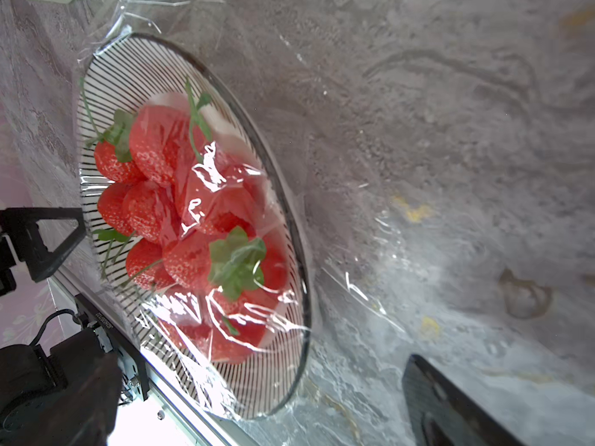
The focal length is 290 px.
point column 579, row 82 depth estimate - 8 centimetres.
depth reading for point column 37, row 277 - 23 centimetres.
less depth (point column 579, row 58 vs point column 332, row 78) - Point column 579, row 58.
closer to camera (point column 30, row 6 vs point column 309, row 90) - Point column 309, row 90.
